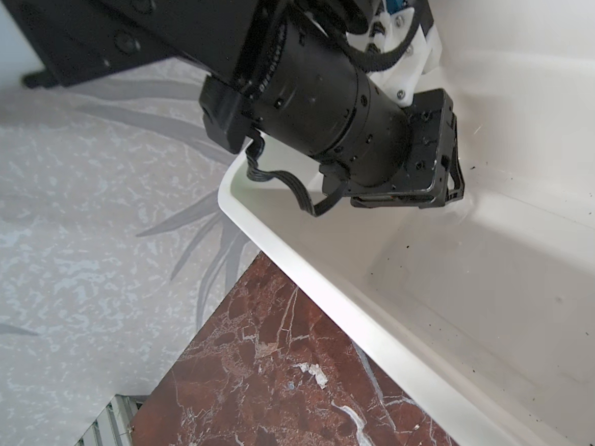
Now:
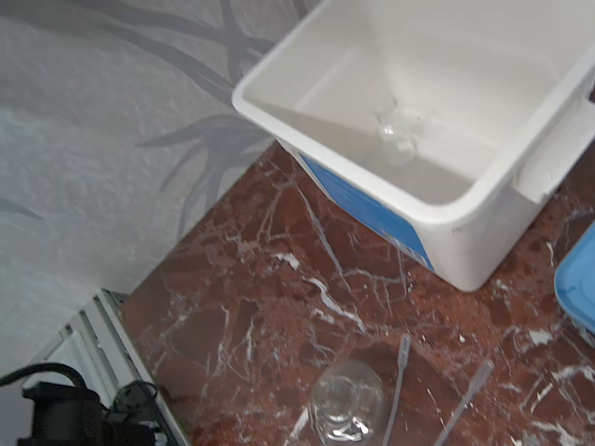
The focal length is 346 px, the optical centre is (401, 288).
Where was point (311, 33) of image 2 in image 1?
hidden
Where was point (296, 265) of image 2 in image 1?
[324, 382]
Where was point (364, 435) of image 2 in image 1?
out of view
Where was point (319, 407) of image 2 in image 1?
out of view
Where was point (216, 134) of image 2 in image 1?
hidden
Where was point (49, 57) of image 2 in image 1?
[23, 155]
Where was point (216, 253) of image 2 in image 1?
[232, 357]
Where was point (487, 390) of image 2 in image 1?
out of view
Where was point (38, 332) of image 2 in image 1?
out of view
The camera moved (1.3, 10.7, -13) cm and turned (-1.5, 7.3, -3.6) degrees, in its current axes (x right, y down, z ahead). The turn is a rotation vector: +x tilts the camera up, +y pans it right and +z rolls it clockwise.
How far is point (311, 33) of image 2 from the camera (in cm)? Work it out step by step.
In image 1: hidden, so can't triangulate
Estimated depth ≈ 40.2 cm
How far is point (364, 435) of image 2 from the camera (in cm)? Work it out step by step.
In image 1: out of view, so can't triangulate
Estimated depth ≈ 31.7 cm
